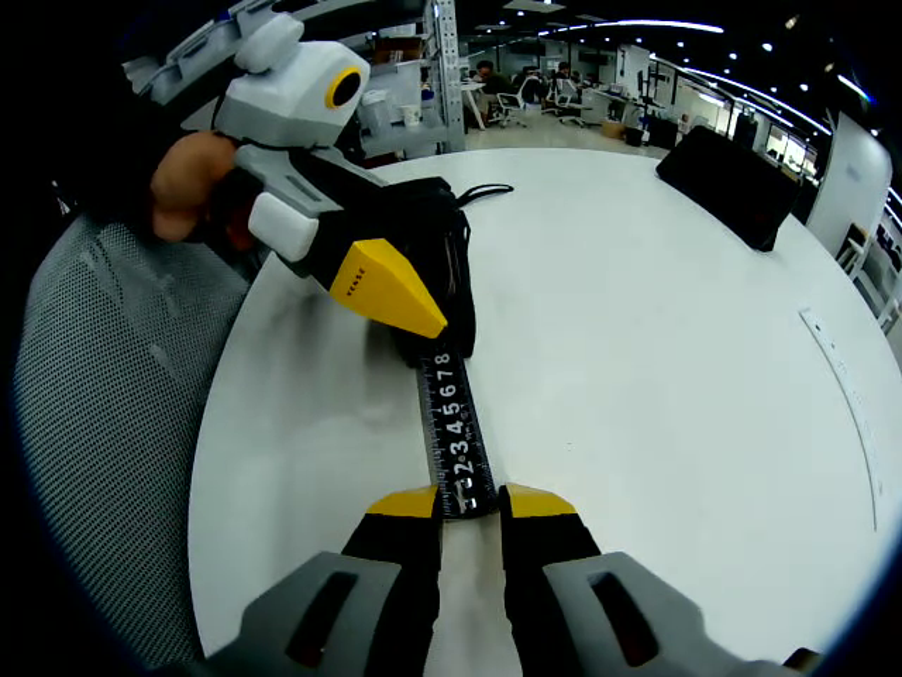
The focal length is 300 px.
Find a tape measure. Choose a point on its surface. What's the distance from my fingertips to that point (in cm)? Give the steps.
Where the fingertips would meet: pixel (471, 483), depth ≈ 12.5 cm
Tape measure: pixel (461, 471), depth ≈ 11.6 cm
Ahead = object depth − fingertip depth = 11.6 − 12.5 = -0.9 cm
Right of the fingertips ≈ -0.4 cm
Down from the fingertips ≈ -1.0 cm
Distance = √(ahead² + right² + down²) = √((-0.9)² + (-0.4)² + (-1.0)²) = 1.4 cm
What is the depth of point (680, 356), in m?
0.16
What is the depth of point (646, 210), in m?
0.28
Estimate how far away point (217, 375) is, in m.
0.18
